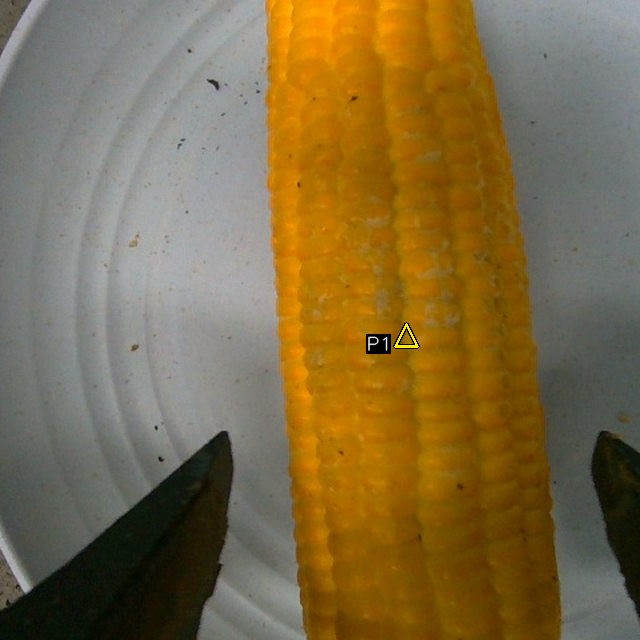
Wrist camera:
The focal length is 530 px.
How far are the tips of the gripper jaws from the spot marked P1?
0.029 meters.
